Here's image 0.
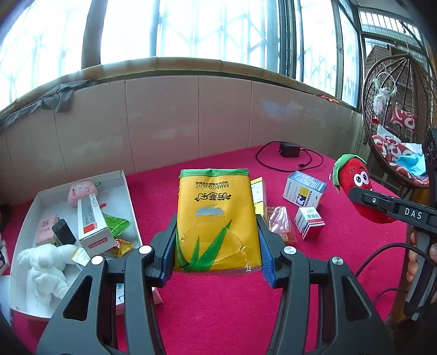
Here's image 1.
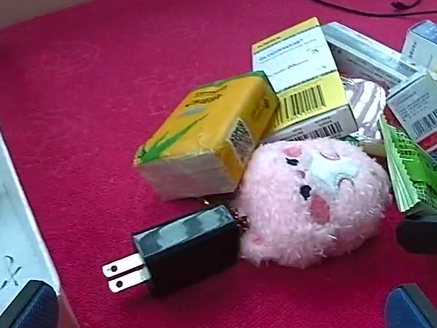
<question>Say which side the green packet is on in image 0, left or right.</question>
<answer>Left</answer>
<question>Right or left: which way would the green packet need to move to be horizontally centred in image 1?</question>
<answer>Left</answer>
